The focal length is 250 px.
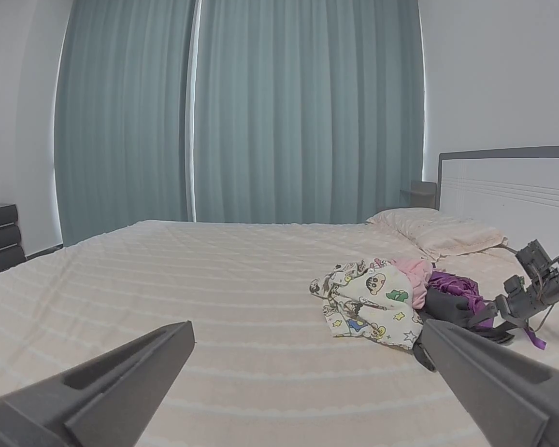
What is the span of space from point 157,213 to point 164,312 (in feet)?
5.230

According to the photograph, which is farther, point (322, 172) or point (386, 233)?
point (322, 172)

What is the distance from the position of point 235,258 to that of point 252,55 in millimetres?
1540

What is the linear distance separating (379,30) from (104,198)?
270.4 centimetres

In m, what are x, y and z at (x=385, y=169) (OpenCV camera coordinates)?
(0.804, -0.410, 1.775)

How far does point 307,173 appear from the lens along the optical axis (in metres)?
1.802

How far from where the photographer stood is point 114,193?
200.1cm

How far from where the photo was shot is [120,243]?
1144 millimetres

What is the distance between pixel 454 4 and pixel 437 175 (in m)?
1.150

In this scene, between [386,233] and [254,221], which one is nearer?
[386,233]

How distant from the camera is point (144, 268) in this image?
2.841ft

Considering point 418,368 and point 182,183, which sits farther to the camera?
point 182,183

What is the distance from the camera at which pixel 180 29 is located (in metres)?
1.626

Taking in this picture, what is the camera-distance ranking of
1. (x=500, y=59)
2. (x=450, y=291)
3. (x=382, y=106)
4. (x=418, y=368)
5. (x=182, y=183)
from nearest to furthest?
1. (x=418, y=368)
2. (x=450, y=291)
3. (x=500, y=59)
4. (x=382, y=106)
5. (x=182, y=183)

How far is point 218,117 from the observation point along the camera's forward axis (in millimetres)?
1769

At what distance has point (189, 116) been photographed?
1775mm

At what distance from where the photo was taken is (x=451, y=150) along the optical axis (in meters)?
1.291

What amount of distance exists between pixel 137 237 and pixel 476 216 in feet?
5.734

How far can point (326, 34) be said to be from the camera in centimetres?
154.8

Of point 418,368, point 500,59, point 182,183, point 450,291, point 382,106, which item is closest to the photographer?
point 418,368

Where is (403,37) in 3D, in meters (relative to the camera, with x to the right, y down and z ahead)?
(0.938, -1.433, 1.481)

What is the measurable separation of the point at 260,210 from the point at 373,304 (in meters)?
1.452

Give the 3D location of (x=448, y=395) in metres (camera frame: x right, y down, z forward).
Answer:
(0.261, 0.284, 0.305)
